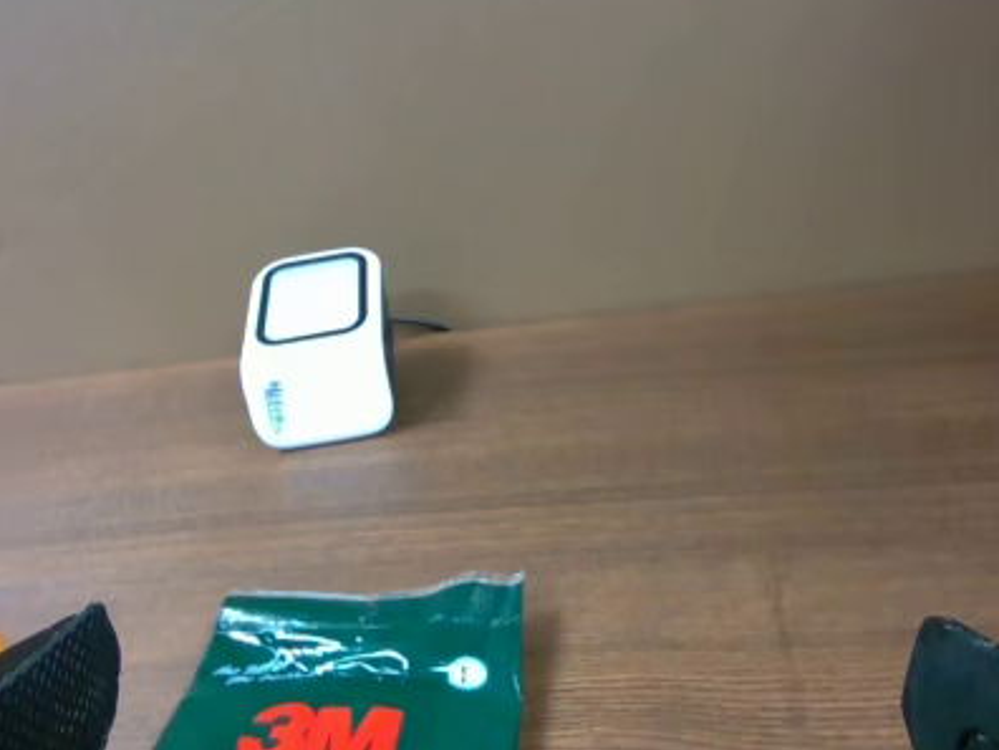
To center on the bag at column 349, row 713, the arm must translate left.
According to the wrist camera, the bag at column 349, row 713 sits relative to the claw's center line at 17.5 cm down.
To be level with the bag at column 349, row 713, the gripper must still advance 14.8 cm.
